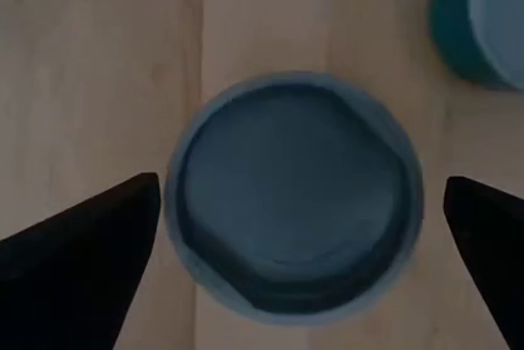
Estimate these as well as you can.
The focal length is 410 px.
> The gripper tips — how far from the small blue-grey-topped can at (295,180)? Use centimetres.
0.7 centimetres.
